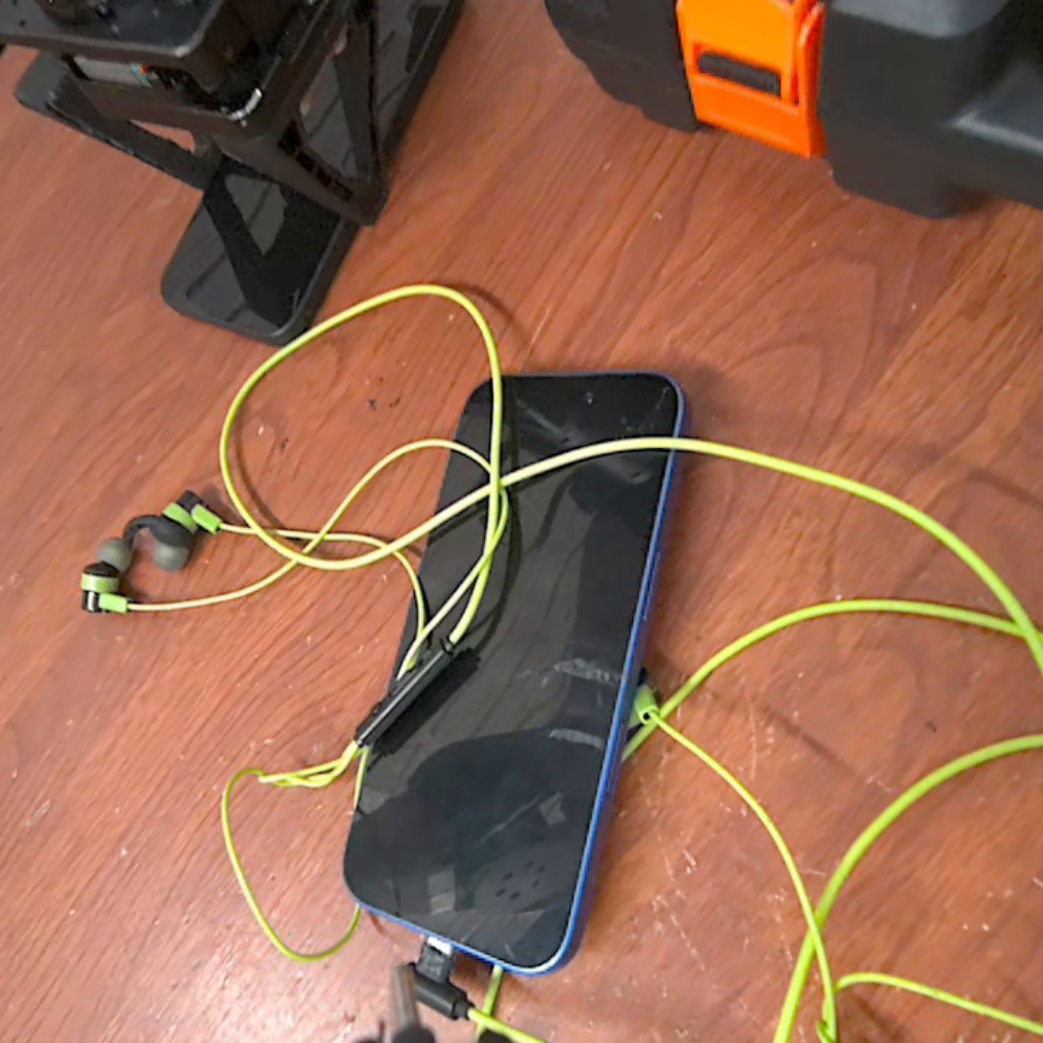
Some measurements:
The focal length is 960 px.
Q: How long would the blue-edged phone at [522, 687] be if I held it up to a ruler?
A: 14.4 cm
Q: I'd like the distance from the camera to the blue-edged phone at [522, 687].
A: 24.5 cm
